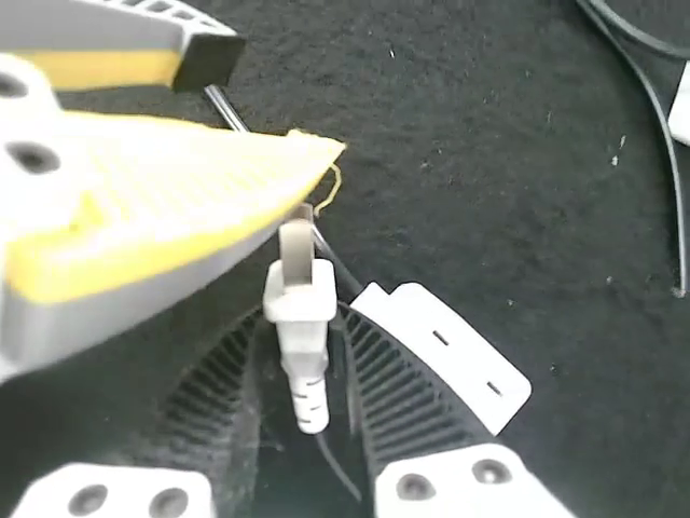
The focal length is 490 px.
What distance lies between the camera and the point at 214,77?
0.394ft

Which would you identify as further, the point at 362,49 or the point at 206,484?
the point at 362,49

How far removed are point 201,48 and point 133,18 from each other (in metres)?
0.018

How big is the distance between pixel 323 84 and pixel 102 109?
78mm

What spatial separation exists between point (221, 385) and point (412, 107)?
125 millimetres

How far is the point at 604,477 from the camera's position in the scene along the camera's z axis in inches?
6.41

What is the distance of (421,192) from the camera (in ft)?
0.574

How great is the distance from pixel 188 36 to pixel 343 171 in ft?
0.255

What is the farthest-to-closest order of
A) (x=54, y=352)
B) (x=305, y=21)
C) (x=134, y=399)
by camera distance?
(x=305, y=21), (x=134, y=399), (x=54, y=352)

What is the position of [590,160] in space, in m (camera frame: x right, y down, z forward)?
(0.092, -0.034, 0.181)

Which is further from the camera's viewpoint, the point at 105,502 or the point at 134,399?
the point at 134,399

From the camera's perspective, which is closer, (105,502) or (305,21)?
(105,502)

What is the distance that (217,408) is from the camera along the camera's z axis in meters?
0.092

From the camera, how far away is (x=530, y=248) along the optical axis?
174 millimetres

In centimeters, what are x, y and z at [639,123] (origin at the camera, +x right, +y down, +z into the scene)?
(11.3, -4.9, 18.5)

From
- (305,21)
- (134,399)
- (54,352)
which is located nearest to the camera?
(54,352)

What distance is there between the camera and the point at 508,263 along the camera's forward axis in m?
0.173

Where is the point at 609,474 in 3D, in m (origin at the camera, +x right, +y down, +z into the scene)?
(0.090, 0.074, 0.163)

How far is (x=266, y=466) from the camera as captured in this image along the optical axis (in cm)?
15.8

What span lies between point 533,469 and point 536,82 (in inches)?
5.41

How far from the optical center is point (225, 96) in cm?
17.5

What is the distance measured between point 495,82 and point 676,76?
0.234 ft

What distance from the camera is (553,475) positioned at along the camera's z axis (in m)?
0.162
